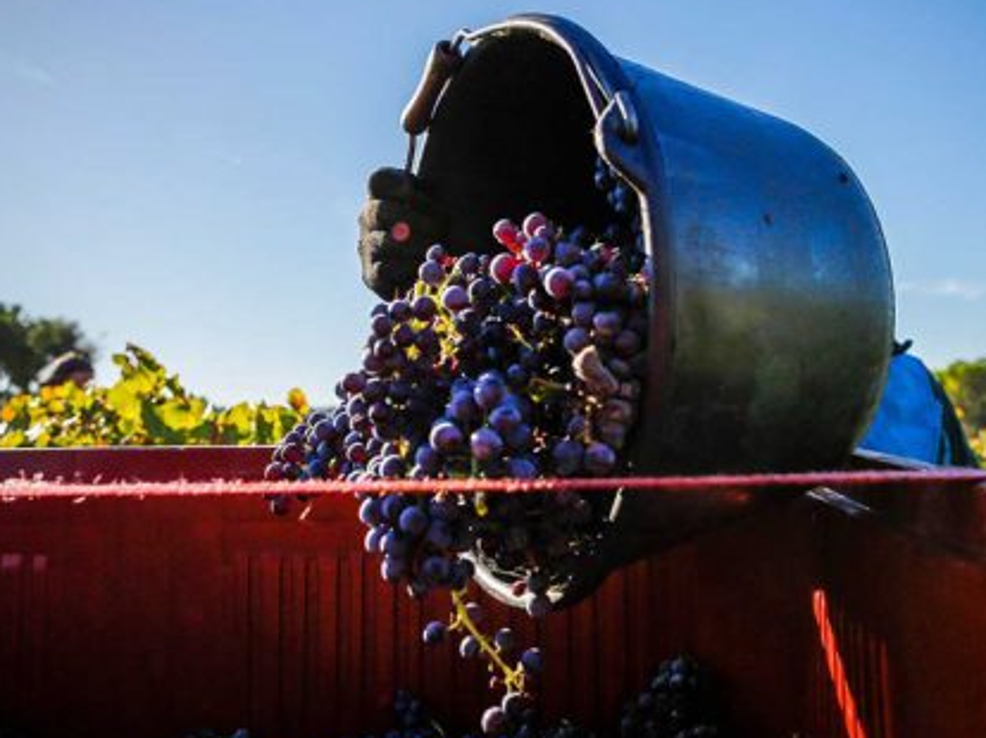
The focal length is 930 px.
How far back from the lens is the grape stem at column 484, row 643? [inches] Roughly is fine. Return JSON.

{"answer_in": 18}

